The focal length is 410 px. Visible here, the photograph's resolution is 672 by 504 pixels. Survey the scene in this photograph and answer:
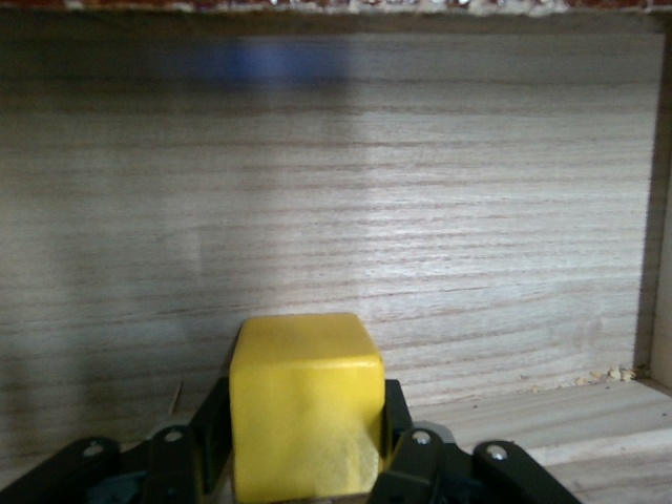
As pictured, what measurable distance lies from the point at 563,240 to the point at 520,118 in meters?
0.059

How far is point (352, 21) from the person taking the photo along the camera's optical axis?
0.323 ft

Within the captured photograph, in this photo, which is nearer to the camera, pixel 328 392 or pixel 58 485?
pixel 58 485

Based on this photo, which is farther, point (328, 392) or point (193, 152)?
point (193, 152)

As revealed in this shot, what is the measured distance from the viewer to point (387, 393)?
5.51 inches

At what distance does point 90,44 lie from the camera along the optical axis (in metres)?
0.141

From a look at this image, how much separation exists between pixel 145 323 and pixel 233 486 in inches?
2.73

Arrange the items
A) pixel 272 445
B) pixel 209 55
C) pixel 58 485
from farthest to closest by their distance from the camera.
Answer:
1. pixel 209 55
2. pixel 272 445
3. pixel 58 485

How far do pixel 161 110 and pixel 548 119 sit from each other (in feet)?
0.517

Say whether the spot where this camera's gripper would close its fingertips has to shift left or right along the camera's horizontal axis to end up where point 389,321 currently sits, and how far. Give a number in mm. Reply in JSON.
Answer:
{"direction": "right", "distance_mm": 33}

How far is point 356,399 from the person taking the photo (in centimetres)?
12.8

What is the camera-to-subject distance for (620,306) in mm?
194

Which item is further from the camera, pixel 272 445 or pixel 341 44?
pixel 341 44

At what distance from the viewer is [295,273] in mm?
166

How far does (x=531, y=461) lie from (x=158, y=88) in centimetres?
16.7

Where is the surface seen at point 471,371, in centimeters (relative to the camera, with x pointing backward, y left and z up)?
(-18.6, -6.1, -5.4)

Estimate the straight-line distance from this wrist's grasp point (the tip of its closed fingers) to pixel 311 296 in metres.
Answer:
0.042

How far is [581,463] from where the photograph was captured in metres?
0.155

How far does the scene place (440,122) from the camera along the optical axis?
6.53 inches

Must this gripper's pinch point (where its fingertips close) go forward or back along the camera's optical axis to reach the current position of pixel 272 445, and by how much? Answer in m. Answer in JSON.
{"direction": "back", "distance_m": 0.038}

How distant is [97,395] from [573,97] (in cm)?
23.4

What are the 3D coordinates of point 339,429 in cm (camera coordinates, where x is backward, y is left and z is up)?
(-12.8, 0.0, -5.6)

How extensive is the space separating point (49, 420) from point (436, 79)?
205 mm

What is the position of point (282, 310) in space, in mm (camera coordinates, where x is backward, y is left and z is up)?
(-167, 23, -23)

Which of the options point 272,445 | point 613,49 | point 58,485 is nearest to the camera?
point 58,485

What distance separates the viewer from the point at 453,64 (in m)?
0.163

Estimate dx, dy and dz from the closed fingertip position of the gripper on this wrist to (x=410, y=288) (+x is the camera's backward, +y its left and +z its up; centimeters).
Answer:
(-1.1, -4.1, 4.5)
